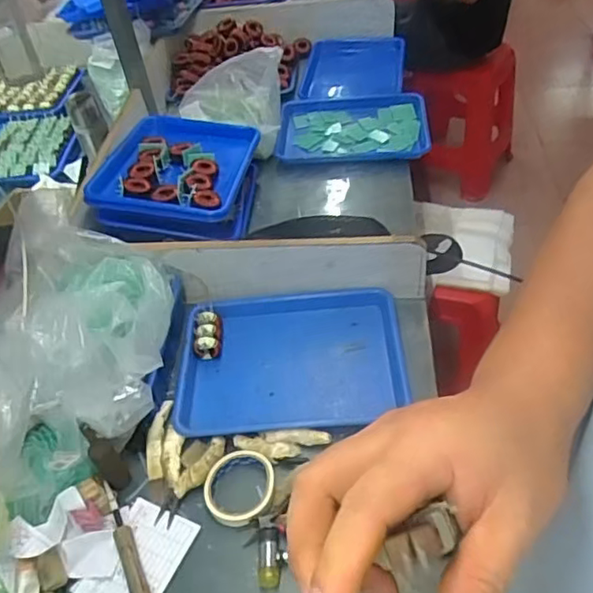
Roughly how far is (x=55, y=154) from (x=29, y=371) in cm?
89.9

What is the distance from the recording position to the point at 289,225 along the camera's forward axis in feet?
3.18

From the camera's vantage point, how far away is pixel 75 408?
667 mm

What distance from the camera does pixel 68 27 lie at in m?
1.56

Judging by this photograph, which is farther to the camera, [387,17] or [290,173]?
[387,17]

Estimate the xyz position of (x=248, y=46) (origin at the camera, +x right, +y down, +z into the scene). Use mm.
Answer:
(-127, -655, 1525)

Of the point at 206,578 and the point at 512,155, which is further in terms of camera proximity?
the point at 512,155

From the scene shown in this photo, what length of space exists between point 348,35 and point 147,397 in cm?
124.6

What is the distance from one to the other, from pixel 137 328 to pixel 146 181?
37.4 centimetres

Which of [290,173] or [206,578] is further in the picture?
[290,173]

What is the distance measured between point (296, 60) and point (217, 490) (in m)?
1.17

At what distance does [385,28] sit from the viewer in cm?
159.8

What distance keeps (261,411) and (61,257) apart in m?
0.37

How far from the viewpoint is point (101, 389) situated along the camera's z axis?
0.74 m

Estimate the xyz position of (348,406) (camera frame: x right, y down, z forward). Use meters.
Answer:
(0.075, 0.157, 0.832)

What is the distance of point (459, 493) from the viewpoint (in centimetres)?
24.1

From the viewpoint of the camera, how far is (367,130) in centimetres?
134.9

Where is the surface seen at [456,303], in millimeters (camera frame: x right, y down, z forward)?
(363, 17, 1318)

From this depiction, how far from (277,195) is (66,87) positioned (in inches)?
30.33

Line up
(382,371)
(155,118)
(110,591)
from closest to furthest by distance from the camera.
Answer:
1. (110,591)
2. (382,371)
3. (155,118)

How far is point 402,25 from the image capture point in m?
1.93

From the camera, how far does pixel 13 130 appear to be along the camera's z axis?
1457mm

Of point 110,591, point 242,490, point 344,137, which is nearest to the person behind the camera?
point 110,591
